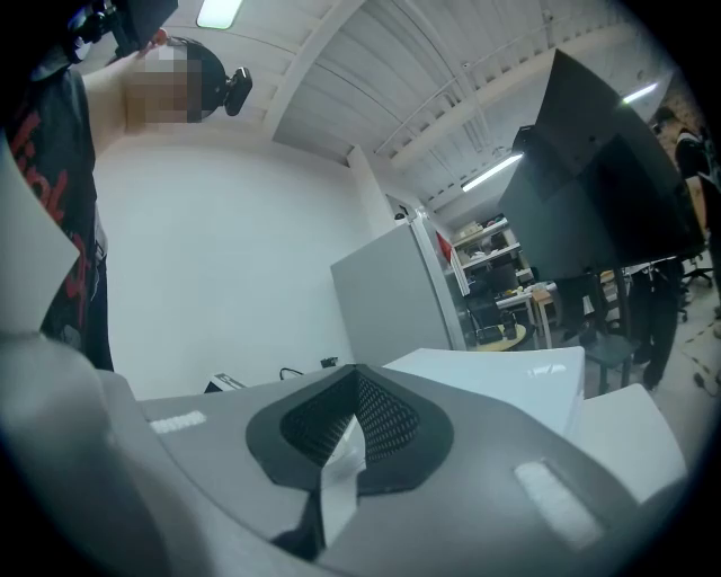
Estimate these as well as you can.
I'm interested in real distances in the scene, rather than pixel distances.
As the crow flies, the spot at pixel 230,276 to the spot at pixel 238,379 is 18.6 inches.
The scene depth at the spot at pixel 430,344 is 24.4 inches.
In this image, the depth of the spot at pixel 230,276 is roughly 27.7 inches.
